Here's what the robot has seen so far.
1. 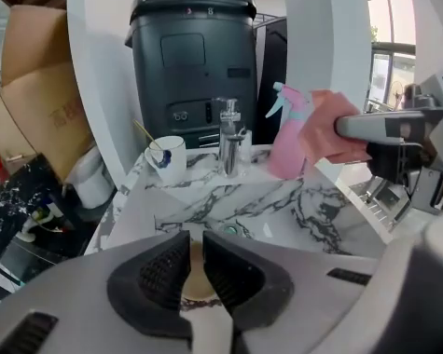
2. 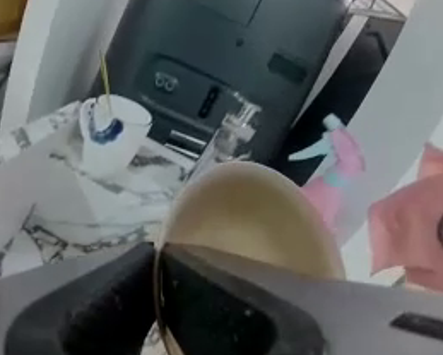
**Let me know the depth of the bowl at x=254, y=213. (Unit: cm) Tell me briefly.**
It's about 14.8 centimetres away.

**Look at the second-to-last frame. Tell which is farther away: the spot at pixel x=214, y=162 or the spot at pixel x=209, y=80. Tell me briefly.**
The spot at pixel x=209, y=80 is deeper.

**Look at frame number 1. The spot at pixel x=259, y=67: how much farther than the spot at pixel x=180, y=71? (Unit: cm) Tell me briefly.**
Just about 31.8 centimetres.

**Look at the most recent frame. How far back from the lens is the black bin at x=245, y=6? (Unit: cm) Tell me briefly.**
Looks like 50.0 centimetres.

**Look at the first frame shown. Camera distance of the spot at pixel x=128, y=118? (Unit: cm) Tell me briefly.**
Depth: 62.3 centimetres.

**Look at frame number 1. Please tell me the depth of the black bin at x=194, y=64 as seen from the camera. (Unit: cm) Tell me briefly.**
The depth is 41.8 centimetres.

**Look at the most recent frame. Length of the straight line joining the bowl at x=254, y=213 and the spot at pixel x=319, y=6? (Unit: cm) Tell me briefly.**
About 61.7 centimetres apart.

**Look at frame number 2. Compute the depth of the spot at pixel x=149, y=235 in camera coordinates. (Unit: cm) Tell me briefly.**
Estimated at 34.2 centimetres.

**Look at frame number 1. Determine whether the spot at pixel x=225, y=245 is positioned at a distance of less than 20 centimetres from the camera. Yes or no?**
yes

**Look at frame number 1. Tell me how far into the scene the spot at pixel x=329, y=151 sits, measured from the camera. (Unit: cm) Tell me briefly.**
I'd estimate 16.2 centimetres.

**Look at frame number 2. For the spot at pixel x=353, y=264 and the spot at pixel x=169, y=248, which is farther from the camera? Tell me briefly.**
Probably the spot at pixel x=353, y=264.

